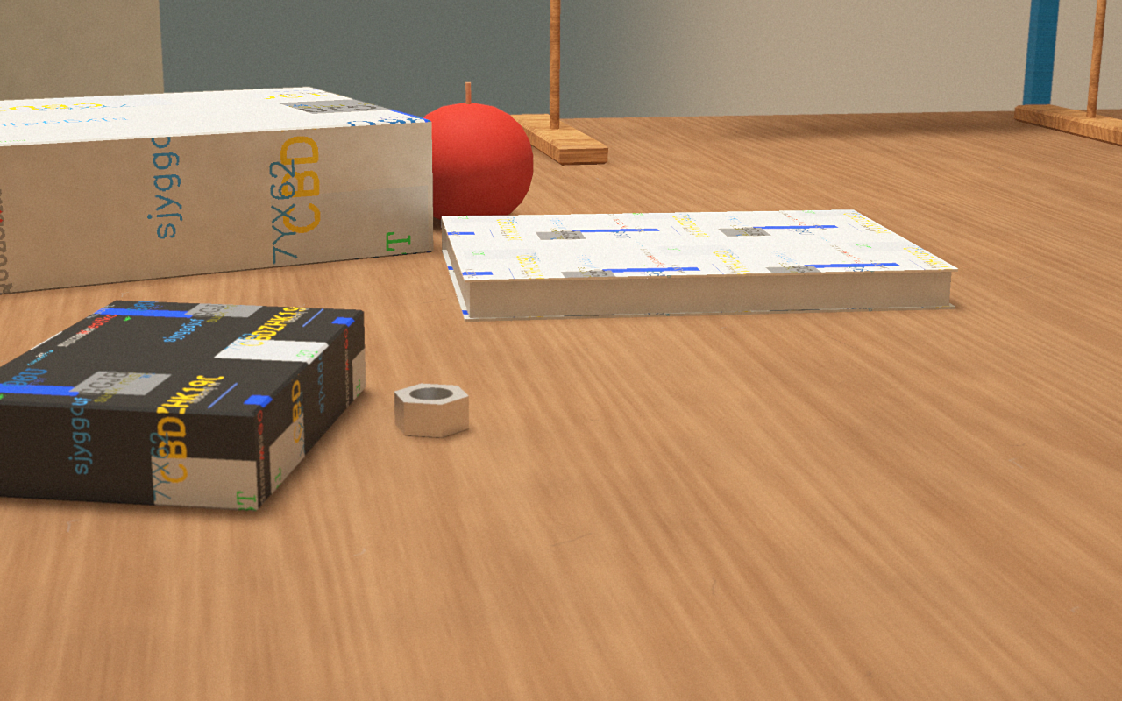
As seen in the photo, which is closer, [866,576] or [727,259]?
[866,576]

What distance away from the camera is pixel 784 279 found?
600mm

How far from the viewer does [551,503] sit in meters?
0.41

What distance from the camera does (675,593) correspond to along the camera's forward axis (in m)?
0.35

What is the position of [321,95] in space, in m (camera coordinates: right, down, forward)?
(-0.118, -0.125, 0.782)

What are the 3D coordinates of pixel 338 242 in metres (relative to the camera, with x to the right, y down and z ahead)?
(-0.095, -0.046, 0.683)

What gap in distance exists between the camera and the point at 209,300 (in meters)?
0.61

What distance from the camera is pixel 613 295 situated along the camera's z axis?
592 millimetres

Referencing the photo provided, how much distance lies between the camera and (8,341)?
0.55 m

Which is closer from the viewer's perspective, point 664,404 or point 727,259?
point 664,404

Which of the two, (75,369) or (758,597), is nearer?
(758,597)

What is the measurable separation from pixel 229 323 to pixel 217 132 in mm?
194

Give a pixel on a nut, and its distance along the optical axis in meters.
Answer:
[431, 410], 0.452 meters

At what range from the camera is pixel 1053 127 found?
113.6 cm

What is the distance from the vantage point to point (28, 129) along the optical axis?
2.131 ft

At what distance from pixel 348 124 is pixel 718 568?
363 millimetres

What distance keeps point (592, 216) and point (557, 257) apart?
0.09m

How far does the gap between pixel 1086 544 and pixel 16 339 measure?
1.195 feet
